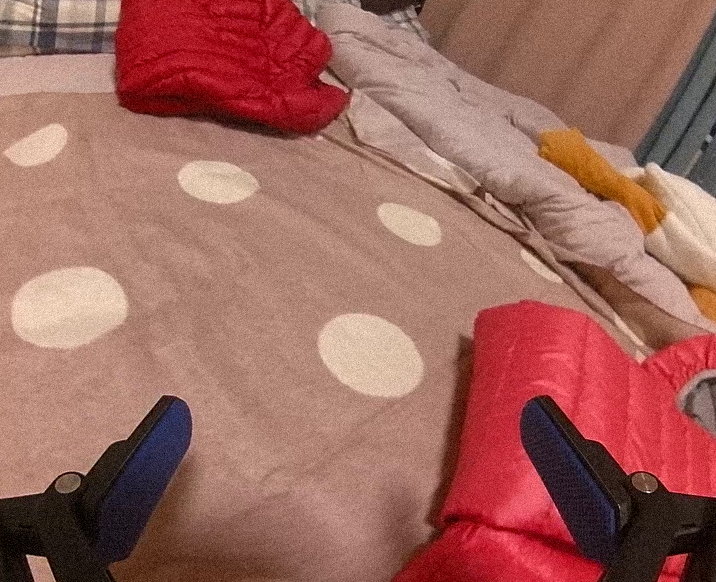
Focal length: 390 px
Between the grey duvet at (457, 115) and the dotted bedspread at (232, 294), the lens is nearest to the dotted bedspread.
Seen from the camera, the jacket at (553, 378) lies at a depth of 183 millimetres.
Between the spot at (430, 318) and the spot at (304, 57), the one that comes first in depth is the spot at (430, 318).
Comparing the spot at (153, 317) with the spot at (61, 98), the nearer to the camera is the spot at (153, 317).
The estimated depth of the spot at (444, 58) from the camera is 873 millimetres.
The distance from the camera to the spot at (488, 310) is 251 millimetres.
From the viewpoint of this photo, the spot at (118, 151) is 276 millimetres away.
